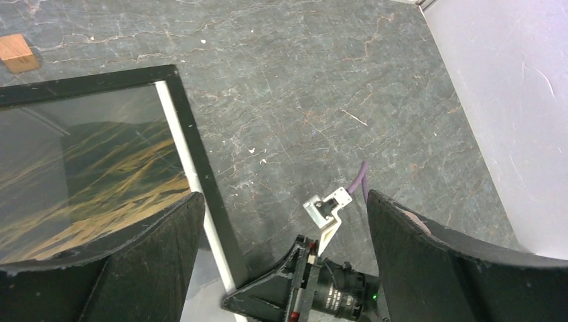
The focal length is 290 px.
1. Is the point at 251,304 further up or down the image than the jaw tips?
down
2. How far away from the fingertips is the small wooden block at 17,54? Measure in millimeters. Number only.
399
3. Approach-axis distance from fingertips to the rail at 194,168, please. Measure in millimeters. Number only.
152
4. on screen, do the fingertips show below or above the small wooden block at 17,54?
below
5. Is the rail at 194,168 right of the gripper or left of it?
left
